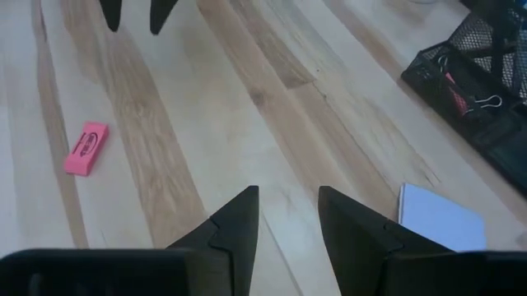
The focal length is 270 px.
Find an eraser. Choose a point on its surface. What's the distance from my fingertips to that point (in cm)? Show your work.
Where the fingertips would meet: pixel (290, 194), depth: about 10.9 cm
Eraser: pixel (86, 149), depth: about 23.4 cm
Forward = object depth - fingertip depth = 23.4 - 10.9 = 12.5 cm
Right of the fingertips: about -16.6 cm
Down from the fingertips: about -1.8 cm
Straight-line distance = sqrt(forward^2 + right^2 + down^2) = sqrt(12.5^2 + (-16.6)^2 + (-1.8)^2) = 20.9 cm
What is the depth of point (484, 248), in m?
0.232
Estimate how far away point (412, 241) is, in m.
0.063
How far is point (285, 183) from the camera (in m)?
0.245
